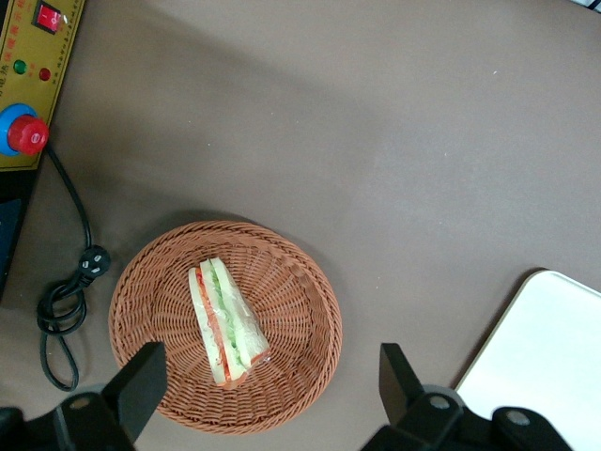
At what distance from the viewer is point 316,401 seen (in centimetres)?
53.8

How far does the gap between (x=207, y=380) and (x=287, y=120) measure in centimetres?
37.2

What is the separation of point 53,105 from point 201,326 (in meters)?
0.322

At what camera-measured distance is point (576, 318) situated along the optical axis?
51.3 centimetres

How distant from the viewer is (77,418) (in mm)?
97

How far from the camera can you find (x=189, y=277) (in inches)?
17.86

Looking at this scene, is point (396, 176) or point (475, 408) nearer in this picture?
point (396, 176)

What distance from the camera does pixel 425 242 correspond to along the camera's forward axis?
48.9 centimetres

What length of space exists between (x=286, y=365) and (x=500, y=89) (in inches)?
17.90

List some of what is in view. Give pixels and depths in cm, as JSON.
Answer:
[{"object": "cream tray", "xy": [545, 357], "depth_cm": 52.4}, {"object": "wrapped wedge sandwich", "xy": [223, 322], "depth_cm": 40.9}, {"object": "reddish-brown wicker basket", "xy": [300, 272], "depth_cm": 45.7}]

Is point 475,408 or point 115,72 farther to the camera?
point 475,408

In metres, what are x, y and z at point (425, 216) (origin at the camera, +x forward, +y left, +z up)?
(0.482, -0.163, 0.018)

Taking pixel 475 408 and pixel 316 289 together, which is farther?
pixel 475 408

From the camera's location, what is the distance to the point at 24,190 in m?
0.453

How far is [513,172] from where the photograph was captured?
1.546ft

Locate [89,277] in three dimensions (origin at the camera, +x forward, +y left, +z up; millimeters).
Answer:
(476, 281, -62)

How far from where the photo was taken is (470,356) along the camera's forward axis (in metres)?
0.525

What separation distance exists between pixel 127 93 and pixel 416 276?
44.2 centimetres
